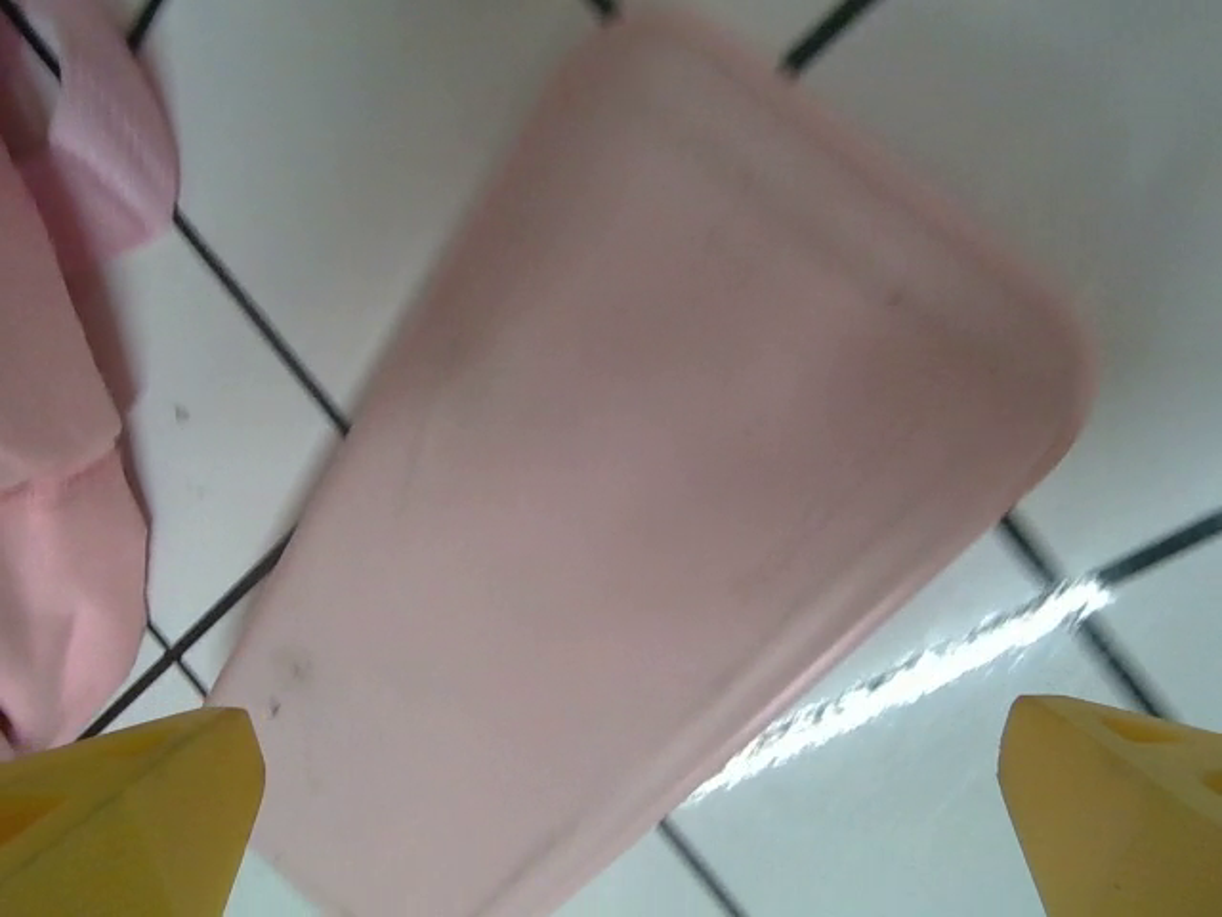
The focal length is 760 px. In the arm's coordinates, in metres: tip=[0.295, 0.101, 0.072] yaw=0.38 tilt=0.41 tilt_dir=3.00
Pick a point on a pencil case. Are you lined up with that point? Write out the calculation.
Pencil case: pixel (650, 478)
Going straight down, the gripper lands at: (733, 562)
Offset right in the picture ~ -0.017 m
Offset up in the picture ~ 0.016 m
Picture right, in the arm's axes = (cos(yaw), sin(yaw)) = (cos(0.38), sin(0.38)) = (0.929, 0.371)
Picture up, in the arm's axes = (-sin(yaw), cos(yaw)) = (-0.371, 0.929)
Move = offset right * picture right + offset up * picture up = -0.017 * (0.929, 0.371) + 0.016 * (-0.371, 0.929) = (-0.022, 0.009) m
Target = tip + move = (0.295, 0.101) + (-0.022, 0.009) = (0.273, 0.110) m
Distance to move = sqrt((-0.022)**2 + 0.009**2) = 0.024 m
Lined up (within 0.02 m)? 0.024 >= 0.02, so no
